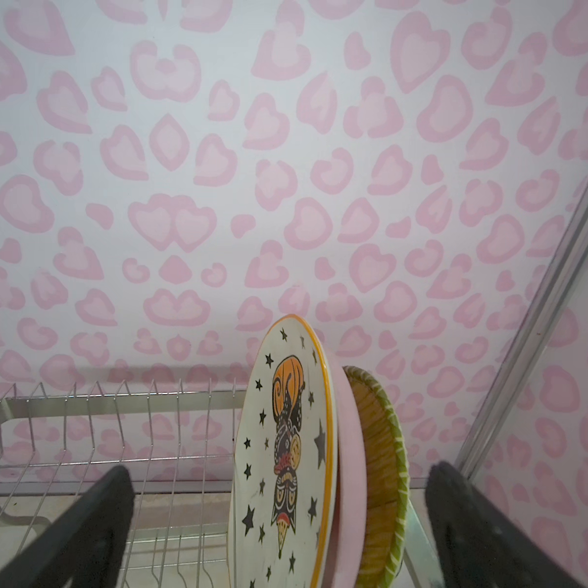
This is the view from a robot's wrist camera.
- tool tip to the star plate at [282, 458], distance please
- 6.2 inches
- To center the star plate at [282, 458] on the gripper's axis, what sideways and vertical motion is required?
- Right by 0.3 inches / down by 4.7 inches
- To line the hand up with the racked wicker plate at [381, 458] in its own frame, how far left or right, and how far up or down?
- Right by 3.1 inches / down by 4.8 inches
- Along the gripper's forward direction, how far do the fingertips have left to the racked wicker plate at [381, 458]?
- 4.1 inches
